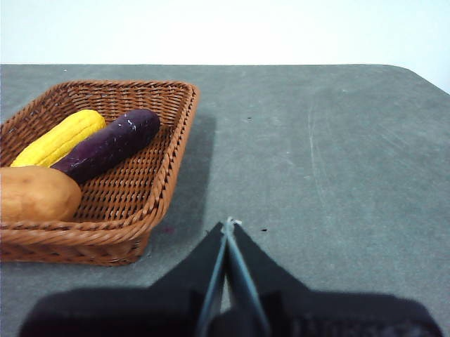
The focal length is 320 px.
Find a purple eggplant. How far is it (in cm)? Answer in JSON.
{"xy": [127, 135], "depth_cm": 34.3}
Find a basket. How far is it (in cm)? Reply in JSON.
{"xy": [125, 201], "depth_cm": 31.0}
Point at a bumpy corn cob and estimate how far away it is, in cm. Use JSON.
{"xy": [57, 143], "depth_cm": 31.9}
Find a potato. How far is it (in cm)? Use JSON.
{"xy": [38, 193], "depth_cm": 23.1}
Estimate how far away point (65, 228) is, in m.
0.208
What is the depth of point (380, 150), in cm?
41.0
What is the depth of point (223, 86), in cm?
60.0
